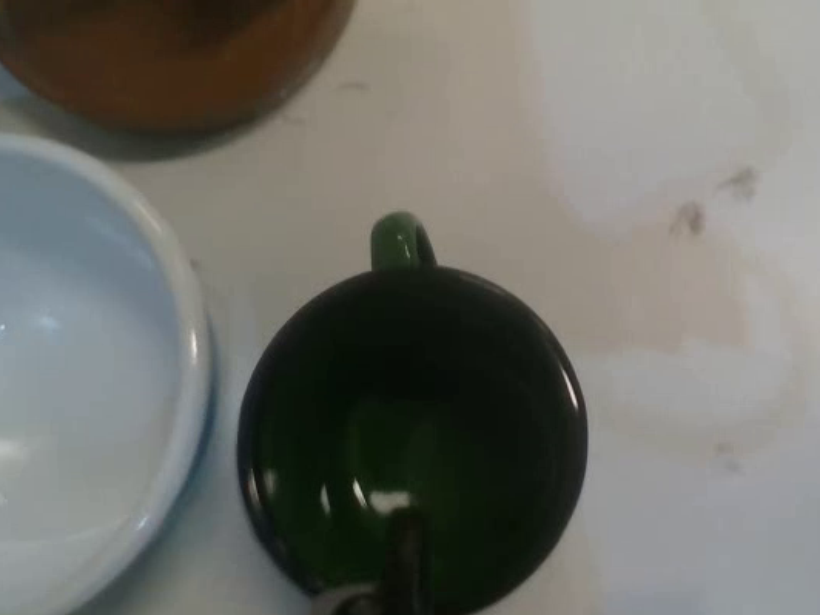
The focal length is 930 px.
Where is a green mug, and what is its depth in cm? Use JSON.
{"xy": [416, 389], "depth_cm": 25.7}
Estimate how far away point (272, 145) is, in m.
0.316
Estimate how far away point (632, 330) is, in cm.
29.4
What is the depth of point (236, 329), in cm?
30.8
